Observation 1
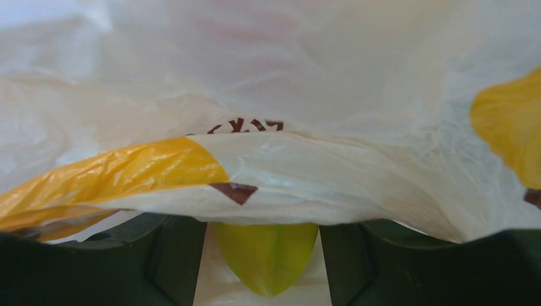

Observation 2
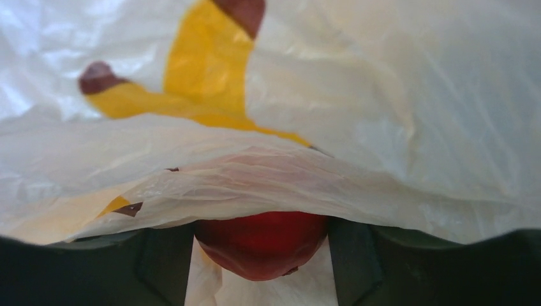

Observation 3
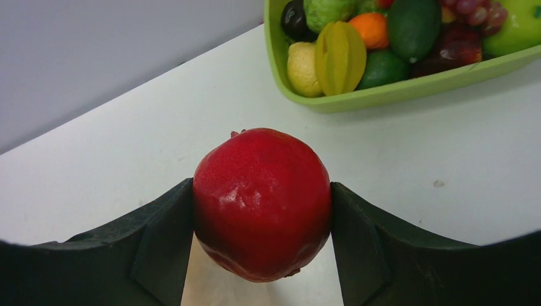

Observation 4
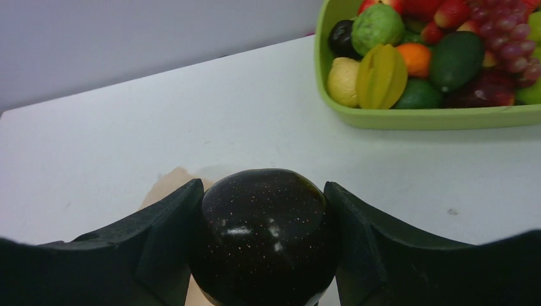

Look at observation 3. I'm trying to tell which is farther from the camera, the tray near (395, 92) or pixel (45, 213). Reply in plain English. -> Farther: pixel (45, 213)
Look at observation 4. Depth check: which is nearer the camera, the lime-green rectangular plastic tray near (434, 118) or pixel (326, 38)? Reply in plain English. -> The lime-green rectangular plastic tray near (434, 118), I think.
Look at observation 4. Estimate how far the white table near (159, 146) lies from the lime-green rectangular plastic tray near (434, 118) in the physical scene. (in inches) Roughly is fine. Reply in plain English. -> Approximately 18 inches.
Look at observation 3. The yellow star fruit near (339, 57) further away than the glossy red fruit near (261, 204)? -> Yes
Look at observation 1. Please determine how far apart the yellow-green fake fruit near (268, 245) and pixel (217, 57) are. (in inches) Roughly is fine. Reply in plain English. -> My estimate is 5 inches.
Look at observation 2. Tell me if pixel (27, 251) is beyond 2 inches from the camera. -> No
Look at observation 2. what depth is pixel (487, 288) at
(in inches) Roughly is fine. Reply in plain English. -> Roughly 1 inch.
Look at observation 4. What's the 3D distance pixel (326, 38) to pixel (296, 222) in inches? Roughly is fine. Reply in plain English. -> Roughly 17 inches.
